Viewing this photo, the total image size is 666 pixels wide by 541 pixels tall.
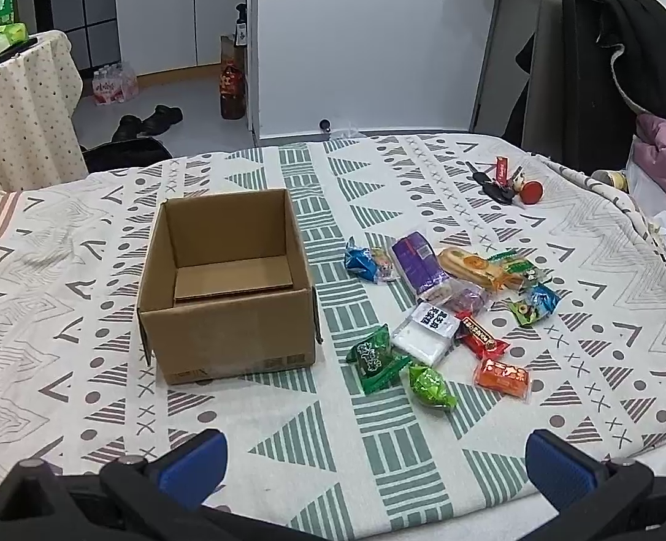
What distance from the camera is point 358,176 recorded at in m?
0.779

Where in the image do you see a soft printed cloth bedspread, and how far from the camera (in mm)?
(598, 306), 525 mm

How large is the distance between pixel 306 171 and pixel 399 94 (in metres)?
1.221

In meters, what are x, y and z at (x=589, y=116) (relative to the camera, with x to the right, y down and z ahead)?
(0.548, -0.356, 0.846)

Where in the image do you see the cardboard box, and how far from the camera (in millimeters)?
(227,288), 547 millimeters

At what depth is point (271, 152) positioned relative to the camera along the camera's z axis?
2.770 ft

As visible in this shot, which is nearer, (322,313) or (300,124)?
(322,313)

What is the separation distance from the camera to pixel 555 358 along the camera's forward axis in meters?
0.464

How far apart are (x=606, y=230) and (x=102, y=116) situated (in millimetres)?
2587

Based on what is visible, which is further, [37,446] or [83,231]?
[83,231]

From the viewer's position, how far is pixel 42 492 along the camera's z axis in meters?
0.069

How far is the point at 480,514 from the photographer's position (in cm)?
33.7

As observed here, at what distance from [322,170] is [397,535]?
0.615 metres

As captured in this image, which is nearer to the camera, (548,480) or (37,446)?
(548,480)

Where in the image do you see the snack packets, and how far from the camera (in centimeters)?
(445, 313), 47.4 centimeters

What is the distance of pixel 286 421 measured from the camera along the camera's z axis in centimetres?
40.5

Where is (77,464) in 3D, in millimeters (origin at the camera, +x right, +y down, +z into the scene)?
(-250, 175, 357)

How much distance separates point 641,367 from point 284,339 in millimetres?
414

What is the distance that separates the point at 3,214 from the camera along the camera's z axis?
0.711m

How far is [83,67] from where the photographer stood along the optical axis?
2.895m
